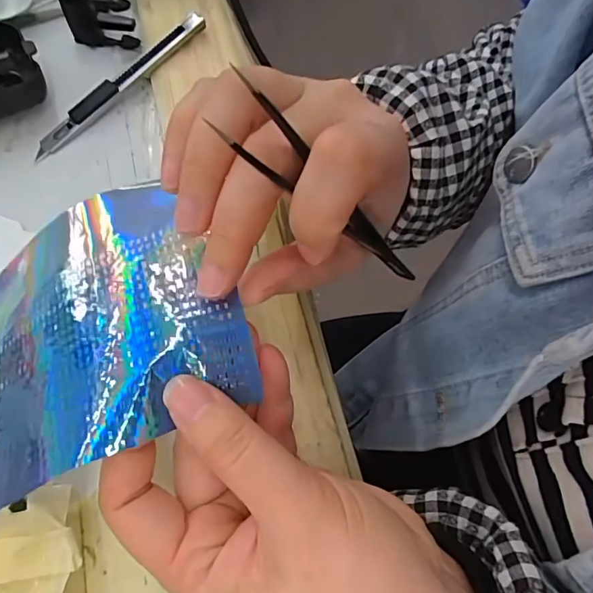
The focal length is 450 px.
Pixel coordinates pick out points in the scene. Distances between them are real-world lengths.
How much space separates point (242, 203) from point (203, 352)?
1.99 inches

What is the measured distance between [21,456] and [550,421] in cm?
20.7

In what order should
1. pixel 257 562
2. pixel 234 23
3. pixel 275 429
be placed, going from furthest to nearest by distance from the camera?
pixel 234 23 → pixel 275 429 → pixel 257 562

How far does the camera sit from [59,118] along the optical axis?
270 mm

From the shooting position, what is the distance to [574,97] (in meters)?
0.20

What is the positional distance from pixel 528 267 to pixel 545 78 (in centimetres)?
11.5

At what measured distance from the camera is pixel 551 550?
7.37 inches

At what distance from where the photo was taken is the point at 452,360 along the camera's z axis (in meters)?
0.26

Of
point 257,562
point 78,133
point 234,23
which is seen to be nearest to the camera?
point 257,562

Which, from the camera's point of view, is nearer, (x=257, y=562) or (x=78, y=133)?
(x=257, y=562)

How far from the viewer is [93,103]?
273 millimetres

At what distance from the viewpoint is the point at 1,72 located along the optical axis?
275 millimetres

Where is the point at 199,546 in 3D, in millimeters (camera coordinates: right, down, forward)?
(-31, 81, 138)

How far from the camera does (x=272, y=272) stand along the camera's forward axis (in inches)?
6.34

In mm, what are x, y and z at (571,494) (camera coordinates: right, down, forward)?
(112, 82, 186)

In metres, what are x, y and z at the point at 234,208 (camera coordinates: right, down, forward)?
(-0.020, -0.027, 0.145)

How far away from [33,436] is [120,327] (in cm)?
4.7

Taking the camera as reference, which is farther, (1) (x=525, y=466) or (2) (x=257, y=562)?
(1) (x=525, y=466)

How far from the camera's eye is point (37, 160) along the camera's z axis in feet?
0.86

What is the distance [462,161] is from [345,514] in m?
0.19

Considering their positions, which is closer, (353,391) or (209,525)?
(209,525)

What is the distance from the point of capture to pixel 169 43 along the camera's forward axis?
29.1 centimetres

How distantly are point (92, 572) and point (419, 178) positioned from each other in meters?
0.23
